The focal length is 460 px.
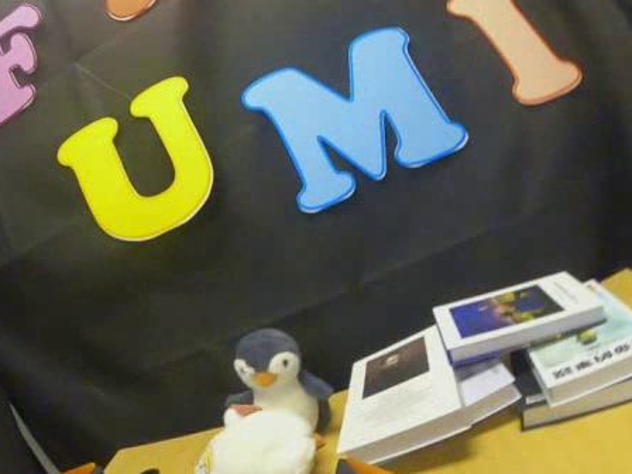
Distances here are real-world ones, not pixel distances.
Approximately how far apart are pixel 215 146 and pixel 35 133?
441 mm

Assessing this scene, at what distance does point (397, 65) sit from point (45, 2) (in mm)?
857

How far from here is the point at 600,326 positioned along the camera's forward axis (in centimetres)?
55.8

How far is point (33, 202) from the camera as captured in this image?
0.913m

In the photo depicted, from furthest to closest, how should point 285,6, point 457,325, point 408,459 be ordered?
point 285,6
point 457,325
point 408,459

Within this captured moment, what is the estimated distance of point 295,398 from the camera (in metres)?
0.660

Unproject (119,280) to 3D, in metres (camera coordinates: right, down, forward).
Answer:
(-0.418, 0.101, 0.922)

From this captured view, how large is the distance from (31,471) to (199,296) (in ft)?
2.441

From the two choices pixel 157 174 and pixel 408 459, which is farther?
pixel 157 174

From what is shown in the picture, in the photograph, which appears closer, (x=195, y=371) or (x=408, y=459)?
(x=408, y=459)

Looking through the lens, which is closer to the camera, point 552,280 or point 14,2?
point 552,280

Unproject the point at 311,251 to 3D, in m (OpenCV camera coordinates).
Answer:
(-0.009, 0.032, 0.902)

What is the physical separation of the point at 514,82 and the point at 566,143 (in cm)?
16.9

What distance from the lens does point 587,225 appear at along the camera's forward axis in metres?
0.857

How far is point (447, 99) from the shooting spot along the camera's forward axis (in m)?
0.845

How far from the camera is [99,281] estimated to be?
36.34 inches

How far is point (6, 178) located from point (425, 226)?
944 millimetres

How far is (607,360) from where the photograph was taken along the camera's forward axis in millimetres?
473

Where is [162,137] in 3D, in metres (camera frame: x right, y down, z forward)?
(-0.301, -0.240, 0.889)

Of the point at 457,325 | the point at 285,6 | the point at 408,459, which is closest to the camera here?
the point at 408,459

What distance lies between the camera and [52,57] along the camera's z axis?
89.0 centimetres

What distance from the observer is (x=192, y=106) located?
880mm

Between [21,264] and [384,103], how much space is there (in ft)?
2.939
